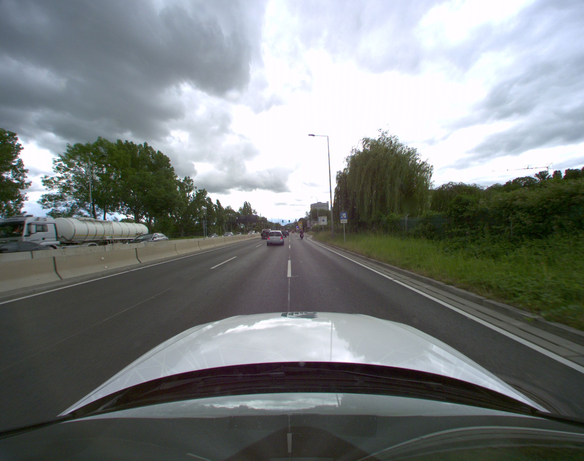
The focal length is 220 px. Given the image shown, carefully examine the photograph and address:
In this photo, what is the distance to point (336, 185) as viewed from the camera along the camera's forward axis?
2873 centimetres

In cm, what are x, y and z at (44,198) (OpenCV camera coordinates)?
(-3534, -430, 3072)

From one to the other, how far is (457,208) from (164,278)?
42.8 ft

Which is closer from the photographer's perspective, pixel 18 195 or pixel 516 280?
pixel 516 280

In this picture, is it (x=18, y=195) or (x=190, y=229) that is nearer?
(x=18, y=195)

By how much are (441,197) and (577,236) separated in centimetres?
1438

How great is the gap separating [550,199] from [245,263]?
11150 millimetres

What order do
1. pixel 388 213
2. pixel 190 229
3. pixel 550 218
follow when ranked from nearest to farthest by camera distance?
pixel 550 218, pixel 388 213, pixel 190 229

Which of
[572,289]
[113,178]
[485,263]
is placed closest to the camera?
[572,289]

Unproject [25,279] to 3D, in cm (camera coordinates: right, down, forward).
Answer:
(-740, 137, 598)

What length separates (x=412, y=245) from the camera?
9.45 m

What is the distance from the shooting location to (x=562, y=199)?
661 centimetres

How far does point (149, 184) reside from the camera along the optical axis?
34310 millimetres

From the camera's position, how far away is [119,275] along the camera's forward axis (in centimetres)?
787

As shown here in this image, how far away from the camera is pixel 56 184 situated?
31.1 metres

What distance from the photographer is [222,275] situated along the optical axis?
7701 mm

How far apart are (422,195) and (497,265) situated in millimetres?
20813

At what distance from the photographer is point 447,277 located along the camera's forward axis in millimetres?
5751

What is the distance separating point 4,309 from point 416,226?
16.9 metres

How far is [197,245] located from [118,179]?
28958mm

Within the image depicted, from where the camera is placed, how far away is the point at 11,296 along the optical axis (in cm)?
524

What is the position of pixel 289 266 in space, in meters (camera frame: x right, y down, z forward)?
(-0.26, 1.57, 9.25)

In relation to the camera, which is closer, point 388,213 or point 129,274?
point 129,274
